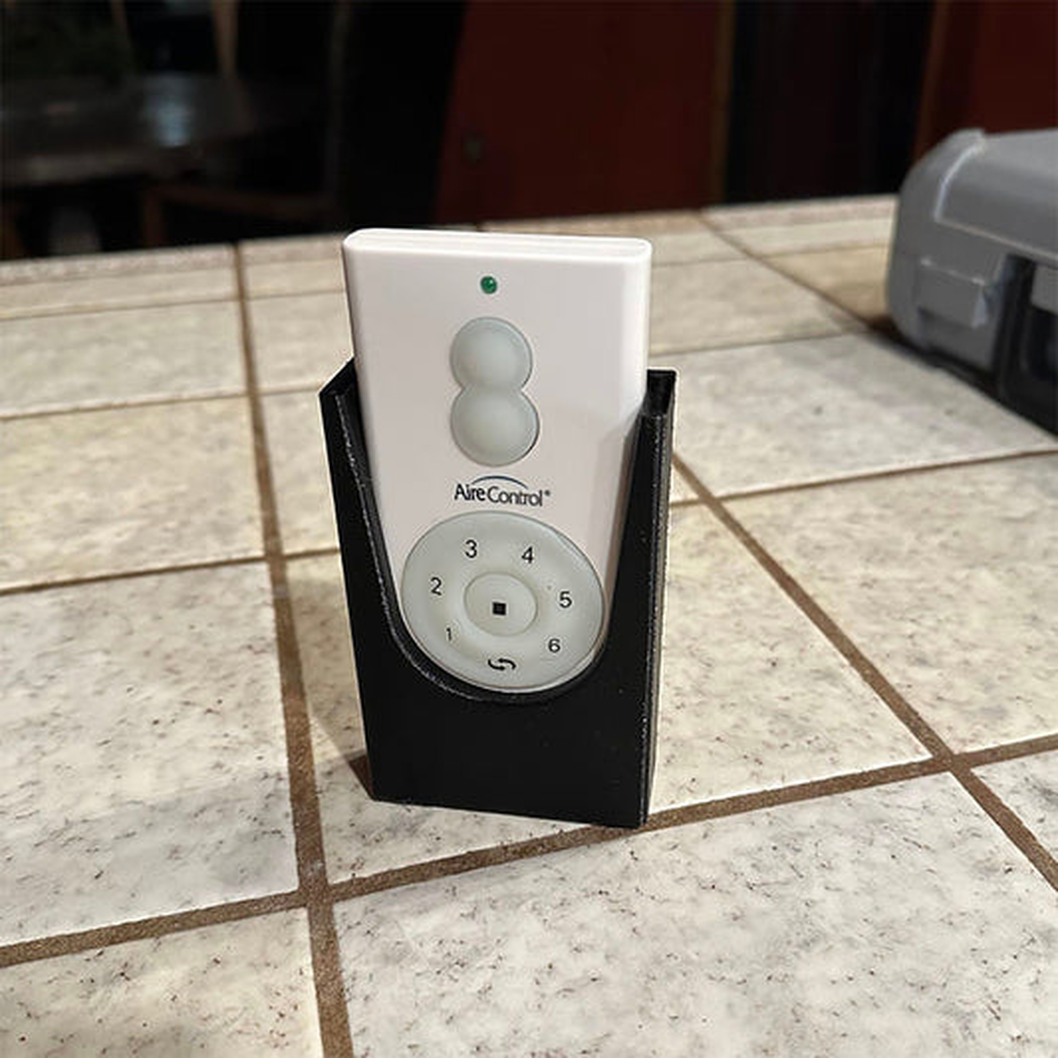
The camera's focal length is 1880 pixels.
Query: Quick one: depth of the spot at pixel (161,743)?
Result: 43.1 cm.
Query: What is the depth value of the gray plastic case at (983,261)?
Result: 61.7 cm.
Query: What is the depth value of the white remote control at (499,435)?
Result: 36.0 cm.
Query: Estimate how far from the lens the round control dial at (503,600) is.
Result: 37.7 cm.
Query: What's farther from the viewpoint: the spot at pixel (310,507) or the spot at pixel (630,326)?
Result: The spot at pixel (310,507).
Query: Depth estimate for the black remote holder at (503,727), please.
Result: 38.9 cm.
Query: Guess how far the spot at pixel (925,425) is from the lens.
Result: 60.3 cm.
